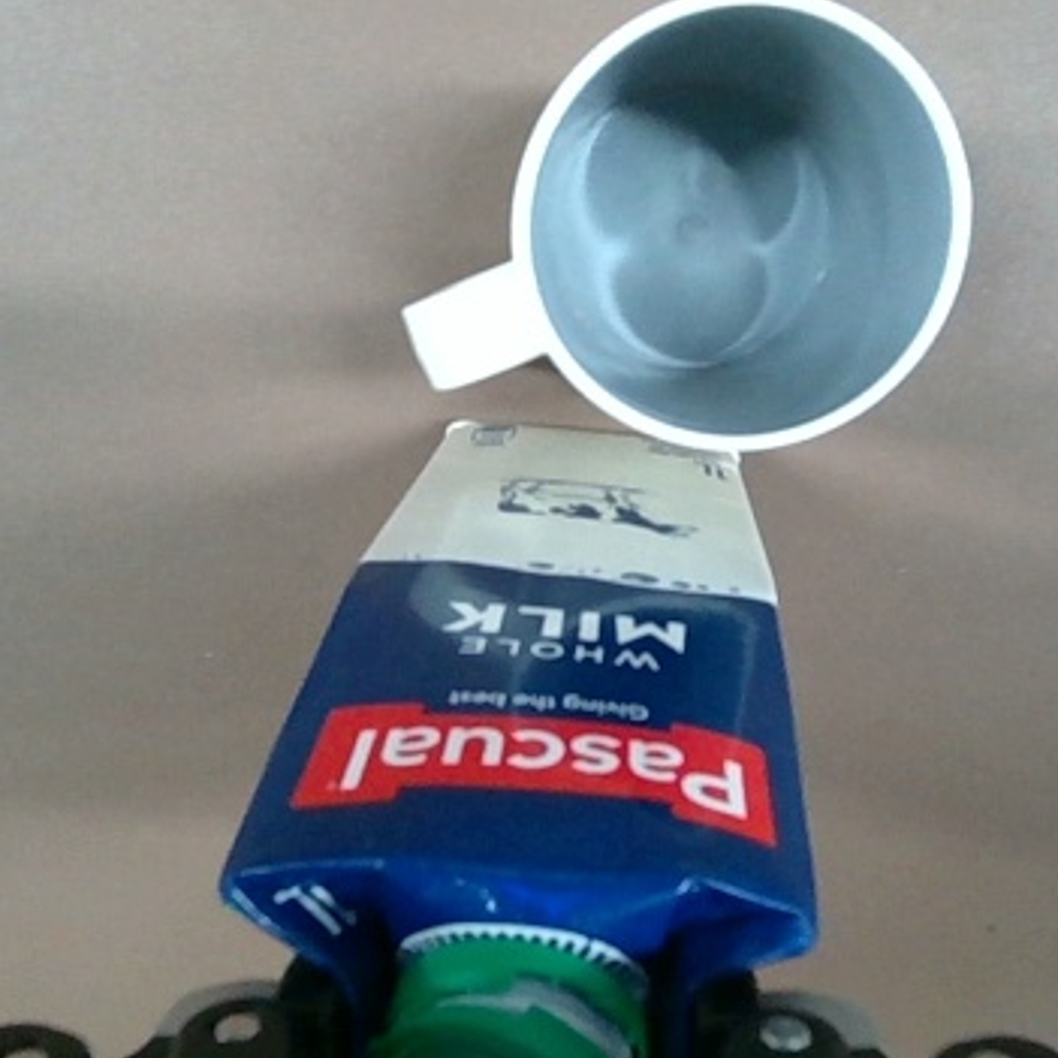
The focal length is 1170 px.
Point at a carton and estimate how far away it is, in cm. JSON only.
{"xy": [538, 736], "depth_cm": 13.8}
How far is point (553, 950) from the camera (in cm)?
12.2
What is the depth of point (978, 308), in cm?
30.8
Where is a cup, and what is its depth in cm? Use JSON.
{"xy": [743, 215], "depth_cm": 30.1}
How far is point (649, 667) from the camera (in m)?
0.153
